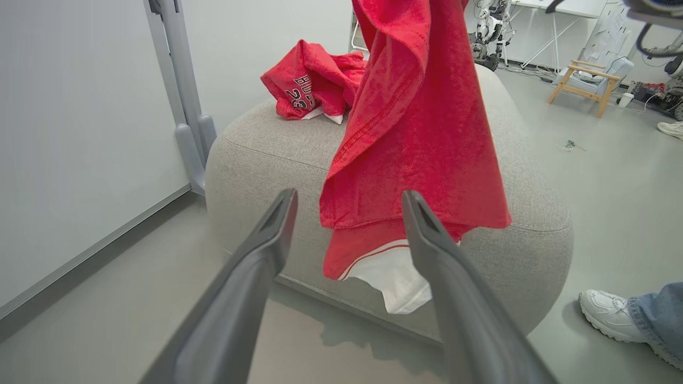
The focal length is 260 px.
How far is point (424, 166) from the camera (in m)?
0.251
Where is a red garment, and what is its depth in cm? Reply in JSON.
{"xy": [311, 81], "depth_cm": 37.8}
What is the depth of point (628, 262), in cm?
71.8
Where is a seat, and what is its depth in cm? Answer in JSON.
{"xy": [568, 83], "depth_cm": 207.2}
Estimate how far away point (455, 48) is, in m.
0.199
